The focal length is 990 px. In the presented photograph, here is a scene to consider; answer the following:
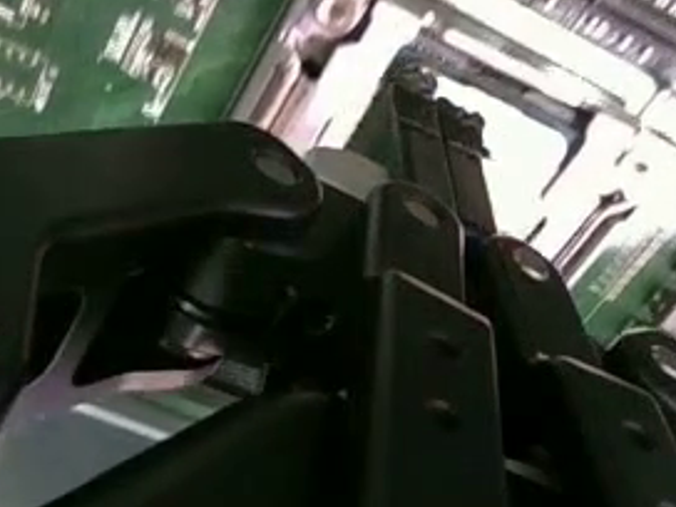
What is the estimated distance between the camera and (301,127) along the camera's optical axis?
0.191 metres

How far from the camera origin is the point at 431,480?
2.92 inches

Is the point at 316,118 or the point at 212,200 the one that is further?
the point at 316,118

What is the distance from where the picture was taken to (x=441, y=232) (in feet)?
0.385

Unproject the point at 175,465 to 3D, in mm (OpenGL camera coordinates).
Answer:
(-12, -16, -75)

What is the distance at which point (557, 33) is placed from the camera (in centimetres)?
18.4

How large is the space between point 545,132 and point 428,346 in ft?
0.359

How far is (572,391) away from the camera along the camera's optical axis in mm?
95

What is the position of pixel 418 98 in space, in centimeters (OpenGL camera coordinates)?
(1.3, 2.4, -15.2)

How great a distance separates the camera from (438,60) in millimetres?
184

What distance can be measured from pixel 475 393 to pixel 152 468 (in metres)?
0.029

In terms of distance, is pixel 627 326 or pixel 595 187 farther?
pixel 627 326

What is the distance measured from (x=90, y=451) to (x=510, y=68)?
12.6 cm

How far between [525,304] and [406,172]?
1.04 inches

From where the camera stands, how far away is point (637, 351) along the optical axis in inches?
4.67

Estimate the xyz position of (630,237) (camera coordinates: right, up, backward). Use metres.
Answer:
(0.063, 0.004, -0.213)

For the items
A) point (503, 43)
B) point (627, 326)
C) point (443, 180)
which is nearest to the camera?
point (443, 180)

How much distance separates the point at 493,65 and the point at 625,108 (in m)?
0.029

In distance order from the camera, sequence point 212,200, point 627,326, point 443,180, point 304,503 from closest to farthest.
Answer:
point 304,503, point 212,200, point 443,180, point 627,326

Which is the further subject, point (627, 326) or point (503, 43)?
point (627, 326)

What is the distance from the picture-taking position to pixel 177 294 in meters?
0.107

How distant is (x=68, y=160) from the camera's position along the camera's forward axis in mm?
96
